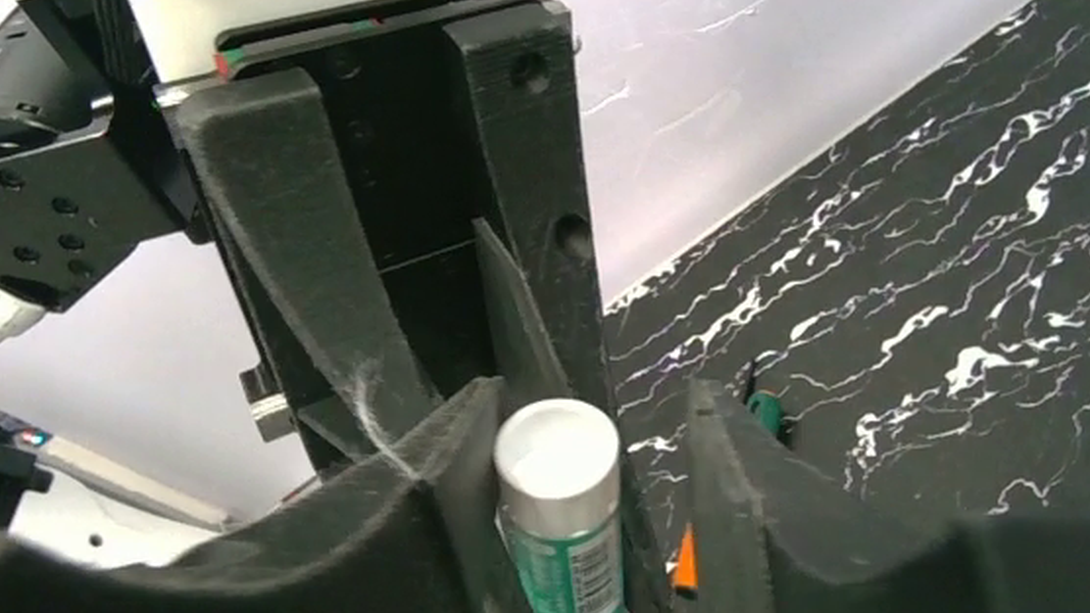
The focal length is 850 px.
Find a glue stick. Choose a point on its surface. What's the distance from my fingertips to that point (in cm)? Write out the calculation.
Where the fingertips would meet: pixel (591, 397), depth ≈ 14.9 cm
Glue stick: pixel (557, 439), depth ≈ 13.6 cm
Ahead = object depth − fingertip depth = 13.6 − 14.9 = -1.3 cm
Right of the fingertips ≈ -0.5 cm
Down from the fingertips ≈ 0.5 cm
Distance = √(ahead² + right² + down²) = √((-1.3)² + (-0.5)² + 0.5²) = 1.5 cm
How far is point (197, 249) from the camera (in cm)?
66.3
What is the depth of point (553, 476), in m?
0.130
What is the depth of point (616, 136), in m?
0.722
